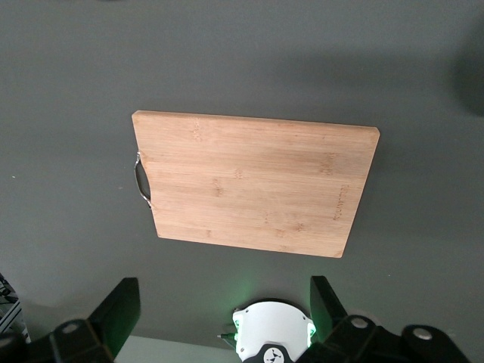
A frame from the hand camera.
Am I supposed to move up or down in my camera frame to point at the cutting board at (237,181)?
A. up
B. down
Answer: A
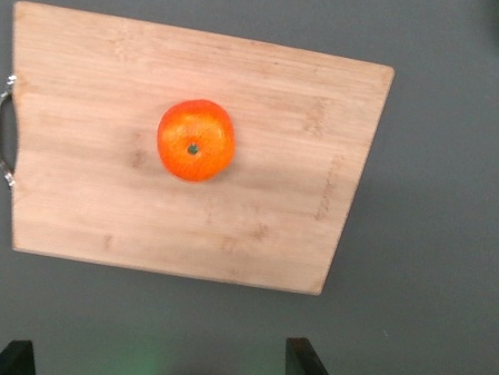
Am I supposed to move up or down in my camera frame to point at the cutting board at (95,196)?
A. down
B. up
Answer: B
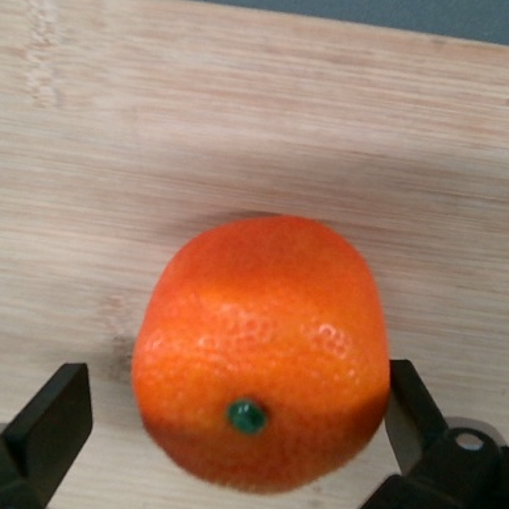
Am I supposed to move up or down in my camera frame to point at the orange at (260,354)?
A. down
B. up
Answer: B
